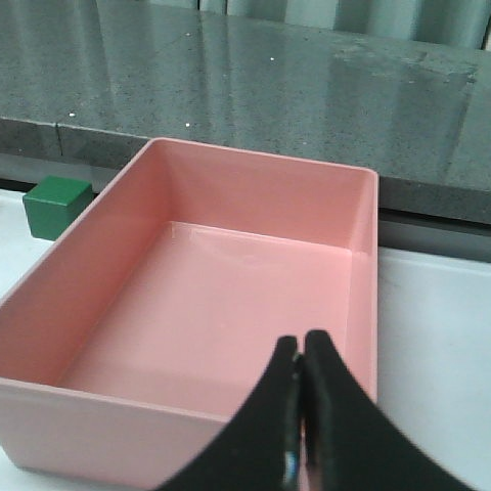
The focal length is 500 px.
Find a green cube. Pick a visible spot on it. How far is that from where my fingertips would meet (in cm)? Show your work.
Where the fingertips would meet: pixel (312, 371), depth ≈ 11.7 cm
Green cube: pixel (53, 204), depth ≈ 51.1 cm
Ahead = object depth - fingertip depth = 51.1 - 11.7 = 39.4 cm
Right of the fingertips ≈ -25.0 cm
Down from the fingertips ≈ -6.2 cm
Distance = sqrt(ahead^2 + right^2 + down^2) = sqrt(39.4^2 + (-25.0)^2 + (-6.2)^2) = 47.1 cm
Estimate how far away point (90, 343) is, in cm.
42.3
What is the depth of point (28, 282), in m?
0.340
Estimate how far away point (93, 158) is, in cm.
56.3
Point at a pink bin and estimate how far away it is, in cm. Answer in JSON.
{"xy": [131, 343], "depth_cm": 42.8}
